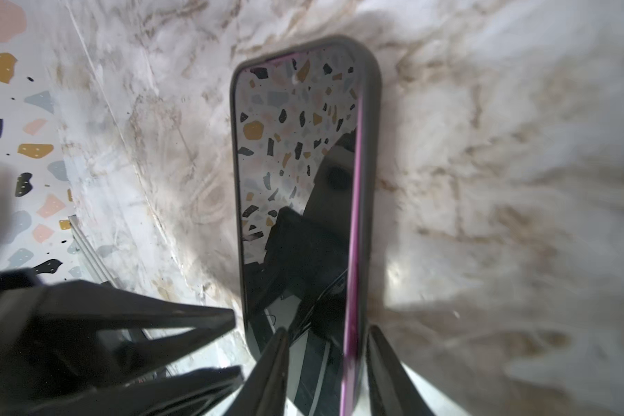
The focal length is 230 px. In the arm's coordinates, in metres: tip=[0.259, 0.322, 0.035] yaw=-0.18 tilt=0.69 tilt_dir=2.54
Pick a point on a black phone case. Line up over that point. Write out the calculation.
Black phone case: pixel (361, 54)
Going straight down, the gripper lands at: (331, 333)
Gap right in the picture ≈ 0.010 m
Gap up in the picture ≈ 0.098 m
Picture right, in the arm's axes = (cos(yaw), sin(yaw)) = (cos(-0.18), sin(-0.18)) = (0.984, -0.179)
Picture up, in the arm's axes = (-sin(yaw), cos(yaw)) = (0.179, 0.984)
Move = gap right · picture right + gap up · picture up = 0.010 · (0.984, -0.179) + 0.098 · (0.179, 0.984) = (0.027, 0.095) m
New position = tip + move = (0.259, 0.322) + (0.027, 0.095) = (0.286, 0.417) m
Distance to move = √(0.027² + 0.095²) = 0.099 m
Lined up already (within 0.02 m)? 0.099 ≥ 0.02, so no
